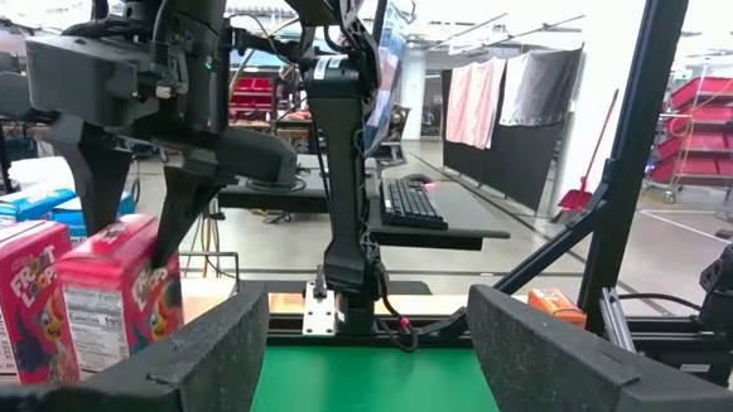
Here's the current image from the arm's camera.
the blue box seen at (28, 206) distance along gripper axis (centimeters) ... 23.0
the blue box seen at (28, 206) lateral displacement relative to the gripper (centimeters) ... left: 26.7
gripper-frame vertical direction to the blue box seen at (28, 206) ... down
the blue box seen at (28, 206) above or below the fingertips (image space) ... above
